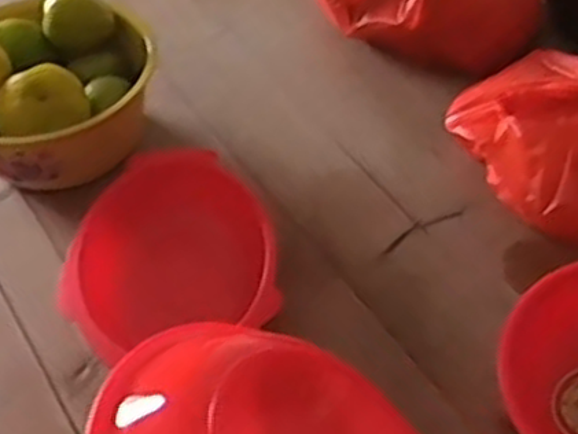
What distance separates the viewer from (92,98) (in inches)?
29.68

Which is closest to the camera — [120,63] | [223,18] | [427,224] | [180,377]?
[180,377]

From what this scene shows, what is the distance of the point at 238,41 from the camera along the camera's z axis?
88.5 centimetres

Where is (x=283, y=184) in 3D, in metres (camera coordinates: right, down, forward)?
(-0.004, -0.027, 0.776)

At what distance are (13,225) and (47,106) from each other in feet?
0.35

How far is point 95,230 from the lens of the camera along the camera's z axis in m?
0.67

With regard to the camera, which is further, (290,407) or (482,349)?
(482,349)

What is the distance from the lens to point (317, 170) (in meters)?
0.78

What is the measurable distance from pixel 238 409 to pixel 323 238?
33.6 centimetres

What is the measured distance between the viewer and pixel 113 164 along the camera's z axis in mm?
755

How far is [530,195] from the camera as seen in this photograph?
2.283ft

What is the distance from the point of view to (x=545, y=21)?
0.84 metres

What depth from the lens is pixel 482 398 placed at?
2.039 feet

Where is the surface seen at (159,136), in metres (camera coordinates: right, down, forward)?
(-0.109, -0.069, 0.796)

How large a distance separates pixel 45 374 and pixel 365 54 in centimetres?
41.6

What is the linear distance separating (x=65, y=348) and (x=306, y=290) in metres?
0.18

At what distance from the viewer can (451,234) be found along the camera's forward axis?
720 millimetres

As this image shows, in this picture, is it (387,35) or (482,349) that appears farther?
(387,35)

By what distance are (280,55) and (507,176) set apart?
0.27 metres

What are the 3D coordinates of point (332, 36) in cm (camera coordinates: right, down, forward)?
(4.3, -17.4, 88.0)

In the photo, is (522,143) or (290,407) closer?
(290,407)

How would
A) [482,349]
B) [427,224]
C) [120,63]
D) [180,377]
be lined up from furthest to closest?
1. [120,63]
2. [427,224]
3. [482,349]
4. [180,377]

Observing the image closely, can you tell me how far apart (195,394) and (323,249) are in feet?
1.08
